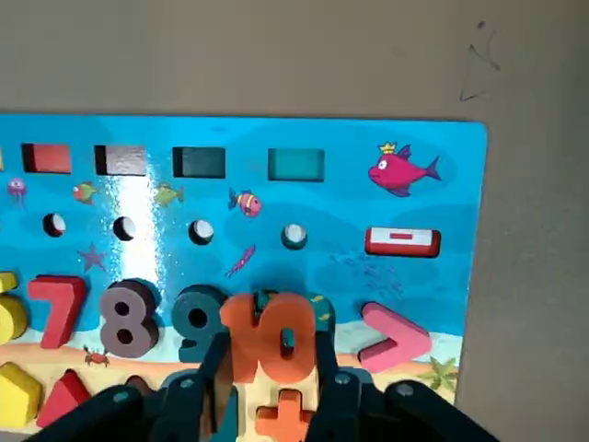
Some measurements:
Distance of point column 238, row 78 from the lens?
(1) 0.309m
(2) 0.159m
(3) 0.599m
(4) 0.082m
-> 2
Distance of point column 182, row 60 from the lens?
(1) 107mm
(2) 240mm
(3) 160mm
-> 3
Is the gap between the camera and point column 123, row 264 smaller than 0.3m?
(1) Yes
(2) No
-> 1
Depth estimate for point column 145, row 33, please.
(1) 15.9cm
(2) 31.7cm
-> 1
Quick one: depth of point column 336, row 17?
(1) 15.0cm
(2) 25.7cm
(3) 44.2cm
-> 1
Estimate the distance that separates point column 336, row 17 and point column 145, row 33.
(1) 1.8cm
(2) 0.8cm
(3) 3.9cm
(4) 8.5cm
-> 4
